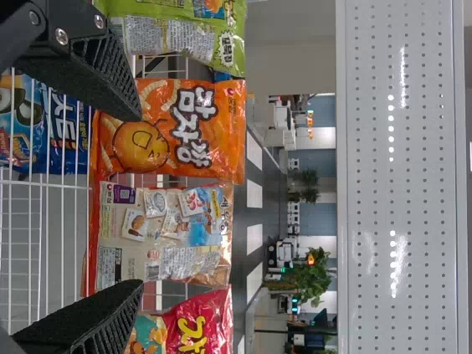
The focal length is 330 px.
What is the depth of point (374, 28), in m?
0.51
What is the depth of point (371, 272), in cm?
49.8
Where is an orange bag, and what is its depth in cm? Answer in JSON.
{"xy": [190, 134], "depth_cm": 48.0}
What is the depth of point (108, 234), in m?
0.43
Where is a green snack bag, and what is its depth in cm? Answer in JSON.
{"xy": [203, 29], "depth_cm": 49.4}
